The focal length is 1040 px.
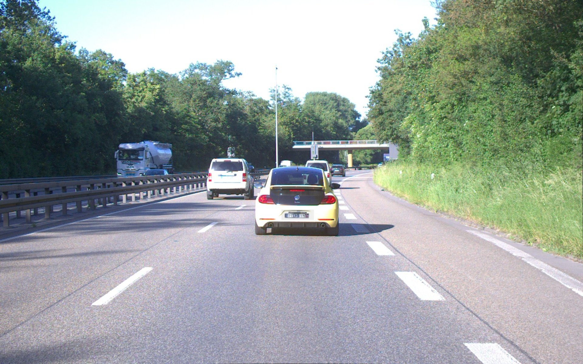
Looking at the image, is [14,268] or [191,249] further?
[191,249]

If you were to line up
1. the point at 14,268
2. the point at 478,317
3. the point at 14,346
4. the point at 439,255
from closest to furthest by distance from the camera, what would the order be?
the point at 14,346, the point at 478,317, the point at 14,268, the point at 439,255

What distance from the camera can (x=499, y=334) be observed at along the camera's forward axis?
9.48 metres

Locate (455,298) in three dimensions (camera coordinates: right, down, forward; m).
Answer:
(1.90, 1.36, 11.92)

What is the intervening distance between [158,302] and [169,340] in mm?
2387

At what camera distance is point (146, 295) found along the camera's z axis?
11.8 metres

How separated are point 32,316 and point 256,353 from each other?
2.94m

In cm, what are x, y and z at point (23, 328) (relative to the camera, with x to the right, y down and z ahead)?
(-240, 135, 938)

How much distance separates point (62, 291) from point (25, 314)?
1.96 metres

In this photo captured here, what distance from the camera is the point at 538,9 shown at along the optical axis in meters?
38.9

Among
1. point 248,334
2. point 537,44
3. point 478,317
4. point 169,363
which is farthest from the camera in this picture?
point 537,44

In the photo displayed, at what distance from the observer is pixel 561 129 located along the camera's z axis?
3499 centimetres

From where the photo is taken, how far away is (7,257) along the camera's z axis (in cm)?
1629

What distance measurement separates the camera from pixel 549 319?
10.3 meters

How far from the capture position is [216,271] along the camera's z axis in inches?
569

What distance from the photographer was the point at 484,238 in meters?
21.4

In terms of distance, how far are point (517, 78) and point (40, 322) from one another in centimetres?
3122

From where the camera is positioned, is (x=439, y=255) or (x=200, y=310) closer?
(x=200, y=310)

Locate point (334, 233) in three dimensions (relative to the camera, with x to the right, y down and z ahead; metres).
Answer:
(0.89, 1.08, 20.71)

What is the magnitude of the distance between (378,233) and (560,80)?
14.6 metres

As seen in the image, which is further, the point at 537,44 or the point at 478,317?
the point at 537,44

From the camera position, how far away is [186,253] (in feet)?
56.8

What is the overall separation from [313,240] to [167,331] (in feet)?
37.8
